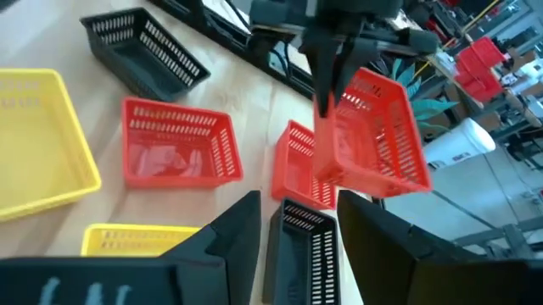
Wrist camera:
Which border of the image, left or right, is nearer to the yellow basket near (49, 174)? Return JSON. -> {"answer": "left"}
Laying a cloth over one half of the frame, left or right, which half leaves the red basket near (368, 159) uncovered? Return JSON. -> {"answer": "left"}
